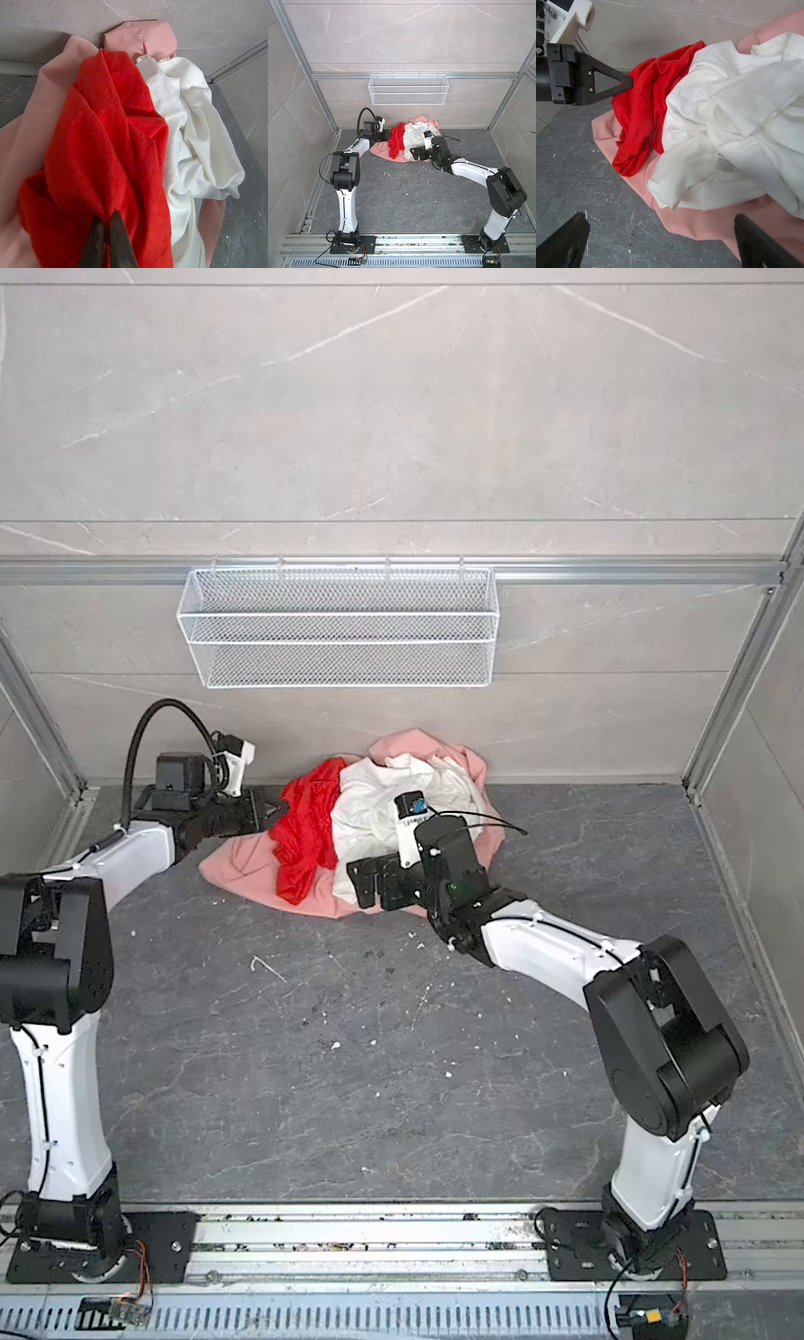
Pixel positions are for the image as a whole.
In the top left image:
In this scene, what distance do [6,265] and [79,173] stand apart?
0.10 meters

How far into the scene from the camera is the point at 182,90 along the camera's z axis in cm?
26.3

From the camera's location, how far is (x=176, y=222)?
17.6 centimetres

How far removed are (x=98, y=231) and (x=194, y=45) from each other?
0.45 metres

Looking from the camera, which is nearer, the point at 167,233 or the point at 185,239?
the point at 167,233

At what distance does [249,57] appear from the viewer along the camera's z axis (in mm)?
671

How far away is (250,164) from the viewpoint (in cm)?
63.2

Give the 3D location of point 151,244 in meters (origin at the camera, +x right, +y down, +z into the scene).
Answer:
(0.009, 0.057, 0.101)

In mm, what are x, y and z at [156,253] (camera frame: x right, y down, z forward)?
(11, 63, 104)

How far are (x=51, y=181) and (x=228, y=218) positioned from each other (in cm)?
43.3

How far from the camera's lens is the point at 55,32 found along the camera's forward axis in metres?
0.21

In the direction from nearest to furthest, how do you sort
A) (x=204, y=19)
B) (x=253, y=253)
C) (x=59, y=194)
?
1. (x=59, y=194)
2. (x=204, y=19)
3. (x=253, y=253)

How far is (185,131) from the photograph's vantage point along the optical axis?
20.0 cm

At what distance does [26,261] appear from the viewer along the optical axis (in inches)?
5.39

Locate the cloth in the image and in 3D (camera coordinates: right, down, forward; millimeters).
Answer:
[101,138], at (-20, 3, 105)

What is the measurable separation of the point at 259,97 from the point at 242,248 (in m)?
0.50

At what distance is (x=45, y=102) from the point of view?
0.16 m

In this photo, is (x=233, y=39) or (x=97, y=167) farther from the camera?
(x=233, y=39)
